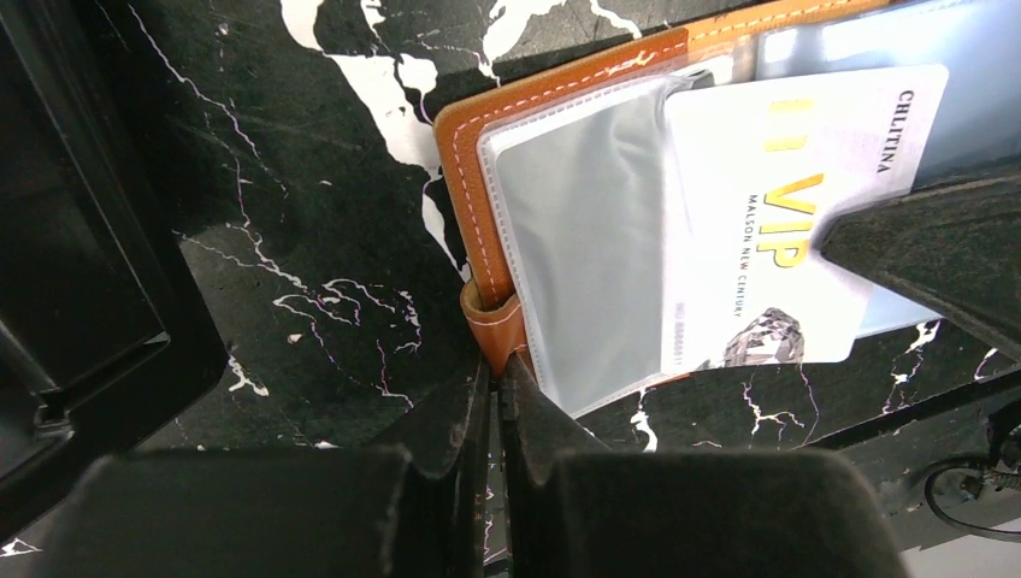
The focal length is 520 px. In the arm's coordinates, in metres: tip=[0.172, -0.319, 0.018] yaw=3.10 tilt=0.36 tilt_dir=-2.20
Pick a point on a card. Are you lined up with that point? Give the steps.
Card: at (771, 205)
Where the gripper would land: (491, 351)
Error right in the picture ~ 0.067 m
Error up in the picture ~ 0.046 m
Picture right, in the arm's axes = (cos(yaw), sin(yaw)) = (cos(3.10), sin(3.10)) = (-0.999, 0.042)
Picture up, in the arm's axes = (-sin(yaw), cos(yaw)) = (-0.042, -0.999)
Move = error right * picture right + error up * picture up = 0.067 * (-0.999, 0.042) + 0.046 * (-0.042, -0.999) = (-0.069, -0.043) m
Goal = tip + move = (0.172, -0.319) + (-0.069, -0.043) = (0.103, -0.362) m
Distance to move = sqrt((-0.069)**2 + (-0.043)**2) = 0.081 m
Lined up (within 0.02 m)? 0.081 >= 0.02, so no
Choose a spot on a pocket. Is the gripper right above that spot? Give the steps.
Pocket: at (590, 241)
Where the gripper would land: (491, 351)
Error right in the picture ~ 0.022 m
Error up in the picture ~ 0.040 m
Picture right, in the arm's axes = (cos(yaw), sin(yaw)) = (cos(3.10), sin(3.10)) = (-0.999, 0.042)
Picture up, in the arm's axes = (-sin(yaw), cos(yaw)) = (-0.042, -0.999)
Move = error right * picture right + error up * picture up = 0.022 * (-0.999, 0.042) + 0.040 * (-0.042, -0.999) = (-0.024, -0.039) m
Goal = tip + move = (0.172, -0.319) + (-0.024, -0.039) = (0.148, -0.358) m
Distance to move = sqrt((-0.024)**2 + (-0.039)**2) = 0.046 m
Lined up (within 0.02 m)? 0.046 >= 0.02, so no
